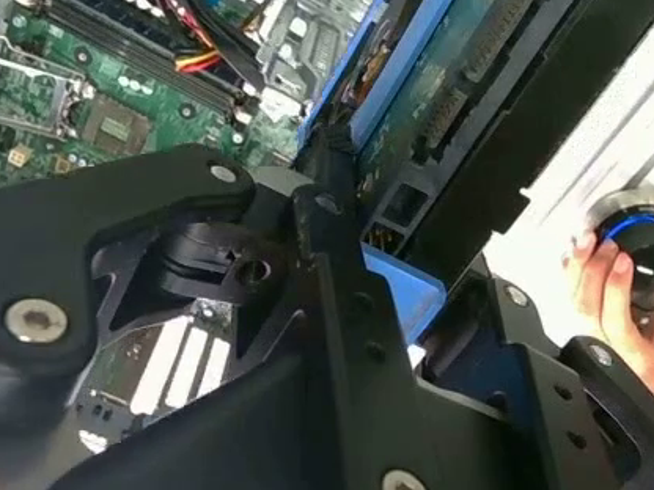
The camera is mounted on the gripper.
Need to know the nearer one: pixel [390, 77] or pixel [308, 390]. Pixel [308, 390]
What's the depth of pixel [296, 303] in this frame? 9.5 cm
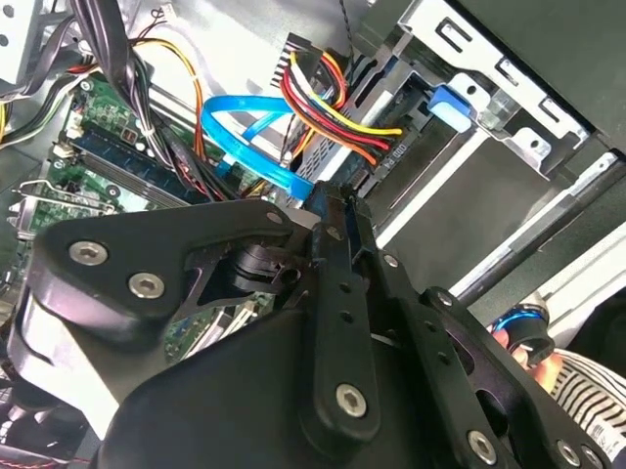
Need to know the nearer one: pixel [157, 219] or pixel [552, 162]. Pixel [157, 219]
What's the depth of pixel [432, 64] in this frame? 14.5 cm
